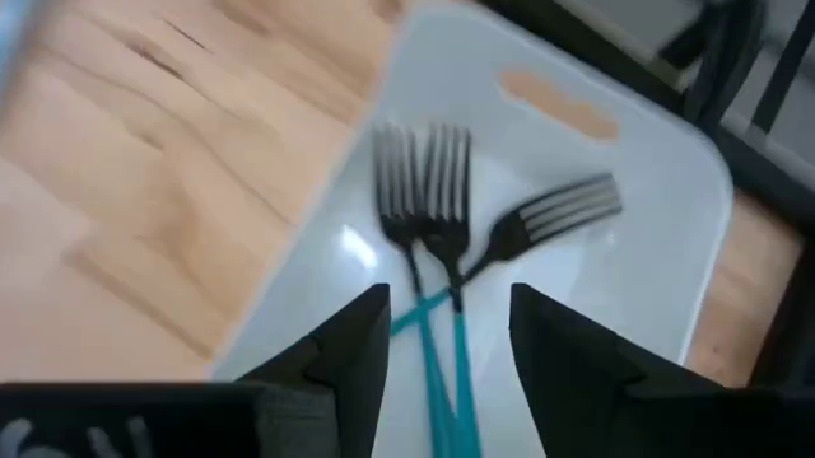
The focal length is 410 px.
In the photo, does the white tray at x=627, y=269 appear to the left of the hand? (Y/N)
N.
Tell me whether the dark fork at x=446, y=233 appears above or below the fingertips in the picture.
In the picture, the dark fork at x=446, y=233 is above the fingertips.
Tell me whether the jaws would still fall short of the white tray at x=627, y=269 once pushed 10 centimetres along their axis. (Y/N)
N.
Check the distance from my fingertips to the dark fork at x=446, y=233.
About 9.1 centimetres from the dark fork at x=446, y=233.
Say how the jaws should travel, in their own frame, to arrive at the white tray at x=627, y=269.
You'd move 8.1 centimetres right, 2.3 centimetres down and 6.5 centimetres forward.
